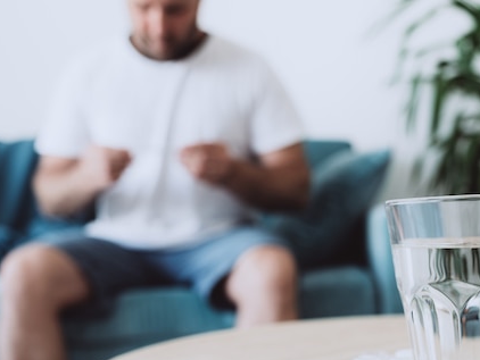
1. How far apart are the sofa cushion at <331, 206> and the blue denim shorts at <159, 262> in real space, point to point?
41.3 centimetres
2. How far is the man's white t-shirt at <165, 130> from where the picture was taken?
250.8 centimetres
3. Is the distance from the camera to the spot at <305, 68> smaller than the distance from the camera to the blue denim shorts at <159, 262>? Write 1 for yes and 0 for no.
0
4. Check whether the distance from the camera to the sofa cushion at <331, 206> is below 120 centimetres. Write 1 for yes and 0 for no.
0
